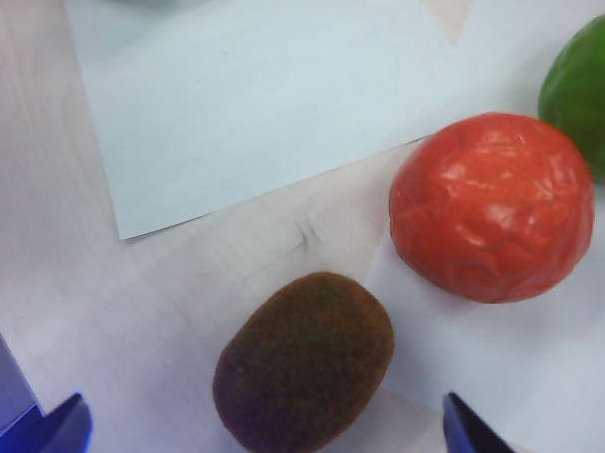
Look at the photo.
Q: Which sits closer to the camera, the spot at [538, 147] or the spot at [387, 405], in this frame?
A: The spot at [538, 147]
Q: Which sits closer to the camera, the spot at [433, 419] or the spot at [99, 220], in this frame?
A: The spot at [433, 419]
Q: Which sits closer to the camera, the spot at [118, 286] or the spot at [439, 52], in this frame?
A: The spot at [118, 286]
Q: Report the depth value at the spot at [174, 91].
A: 10.2 in
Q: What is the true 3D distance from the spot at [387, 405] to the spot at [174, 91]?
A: 7.8 in
